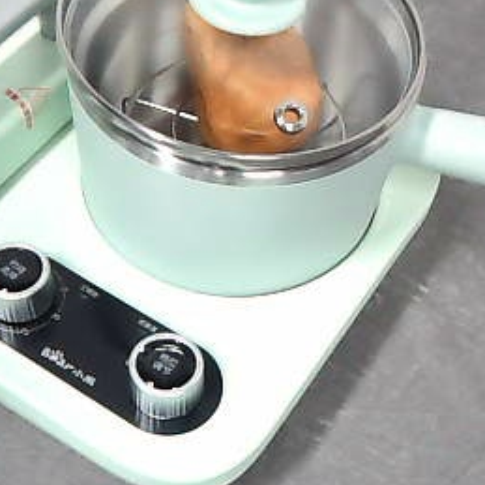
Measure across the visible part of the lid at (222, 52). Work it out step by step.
Physical span ≈ 15.3 cm
Edge pixels: (64, 52), (424, 52)
Span in the image = 424 − 64 = 360 px
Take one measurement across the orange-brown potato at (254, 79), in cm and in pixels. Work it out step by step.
Physical span ≈ 5.6 cm
Edge pixels: (193, 79), (319, 79)
Span in the image = 319 − 193 = 126 px
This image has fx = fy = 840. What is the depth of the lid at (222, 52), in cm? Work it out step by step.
Depth = focal length × physical span ÷ span in the image = 840 × 15.3 ÷ 360 = 35.7 cm
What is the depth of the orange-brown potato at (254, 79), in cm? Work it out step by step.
Depth = focal length × physical span ÷ span in the image = 840 × 5.6 ÷ 126 = 37.3 cm
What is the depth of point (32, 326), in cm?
38.6
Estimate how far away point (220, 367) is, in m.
0.384
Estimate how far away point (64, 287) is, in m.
0.397
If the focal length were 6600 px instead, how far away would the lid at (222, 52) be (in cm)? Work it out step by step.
Depth = focal length × physical span ÷ span in the image = 6600 × 15.3 ÷ 360 = 280.5 cm
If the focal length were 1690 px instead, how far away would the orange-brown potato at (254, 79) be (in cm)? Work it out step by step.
Depth = focal length × physical span ÷ span in the image = 1690 × 5.6 ÷ 126 = 75.1 cm
